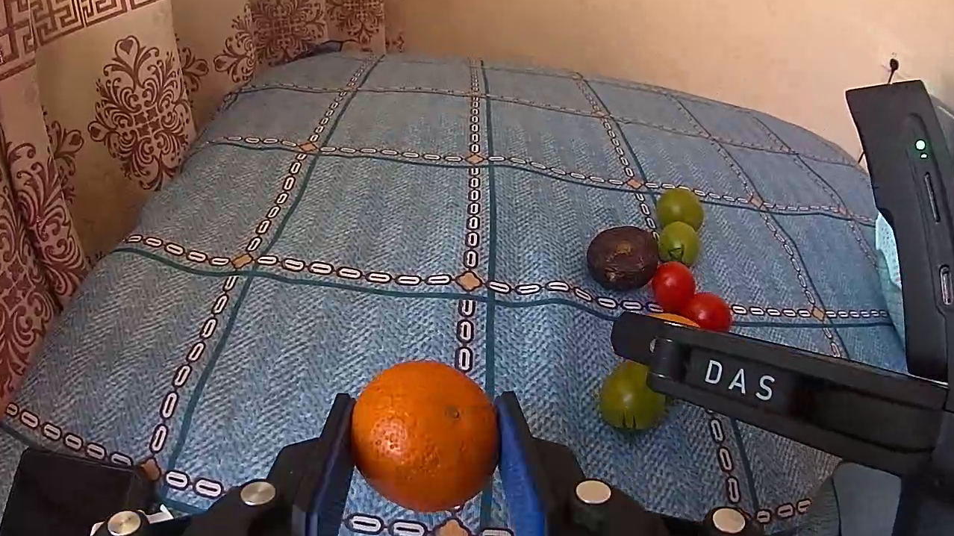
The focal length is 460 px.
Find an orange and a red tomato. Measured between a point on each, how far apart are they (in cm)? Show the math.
Orange: at (423, 423), depth ≈ 10.0 cm
Red tomato: at (705, 309), depth ≈ 21.0 cm
Gap in the image plane ≈ 14.9 cm
Depth gap = 21.0 − 10.0 = 11.0 cm
Straight-line distance = √(gap in the image plane² + depth gap²) = √(14.9² + 11.0²) = 18.5 cm
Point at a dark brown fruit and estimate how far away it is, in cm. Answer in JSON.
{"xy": [622, 255], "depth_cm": 23.6}
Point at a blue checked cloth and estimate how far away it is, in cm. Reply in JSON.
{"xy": [361, 214], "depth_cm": 28.2}
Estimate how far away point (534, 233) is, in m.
0.273
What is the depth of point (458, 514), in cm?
15.7
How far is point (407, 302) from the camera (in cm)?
23.3
